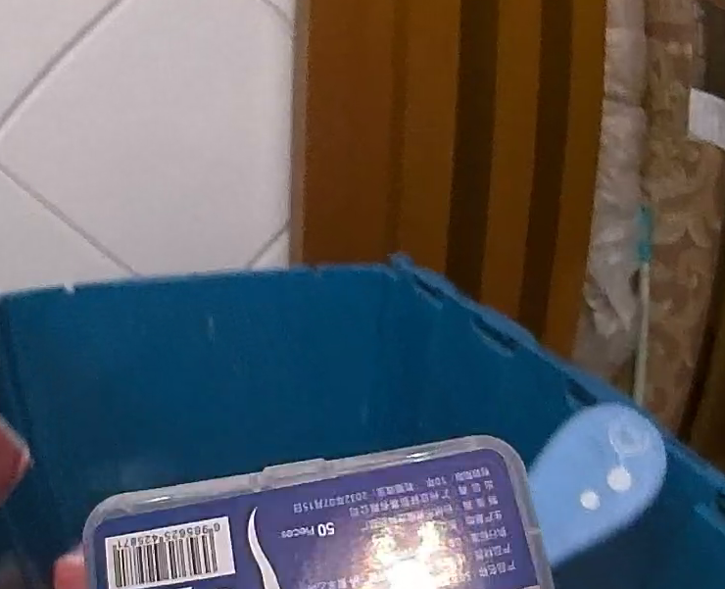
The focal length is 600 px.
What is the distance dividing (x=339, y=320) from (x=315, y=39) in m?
0.401

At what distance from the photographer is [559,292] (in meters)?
0.952

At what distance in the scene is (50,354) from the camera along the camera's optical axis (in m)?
0.506

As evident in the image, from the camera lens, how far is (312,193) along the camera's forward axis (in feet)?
2.606

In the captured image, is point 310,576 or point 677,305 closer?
point 310,576

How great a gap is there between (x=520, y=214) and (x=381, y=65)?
0.297 metres

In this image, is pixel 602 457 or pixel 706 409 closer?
pixel 602 457

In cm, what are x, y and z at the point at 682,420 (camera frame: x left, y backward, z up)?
(-68.5, -114.3, -23.3)

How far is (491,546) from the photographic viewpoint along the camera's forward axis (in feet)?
0.294

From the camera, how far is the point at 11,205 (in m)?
0.718

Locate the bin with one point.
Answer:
(243,359)

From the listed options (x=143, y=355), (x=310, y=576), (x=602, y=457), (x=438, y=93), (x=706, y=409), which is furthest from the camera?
(x=706, y=409)

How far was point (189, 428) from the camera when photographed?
555 millimetres

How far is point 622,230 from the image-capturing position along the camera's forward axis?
97.9cm

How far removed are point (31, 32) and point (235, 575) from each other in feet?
2.712

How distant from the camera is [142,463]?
54.9cm

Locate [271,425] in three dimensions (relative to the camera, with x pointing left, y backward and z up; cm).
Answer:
(8.9, -57.8, -12.8)

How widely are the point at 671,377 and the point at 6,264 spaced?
1.138 metres
